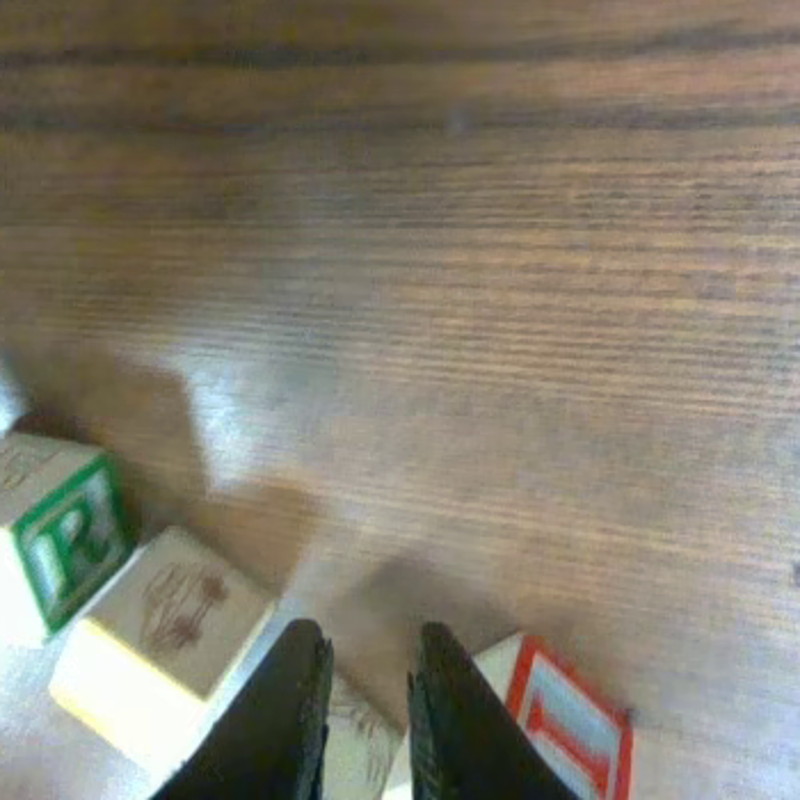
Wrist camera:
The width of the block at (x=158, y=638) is 3.0 cm.
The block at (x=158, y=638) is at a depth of 14.7 cm.
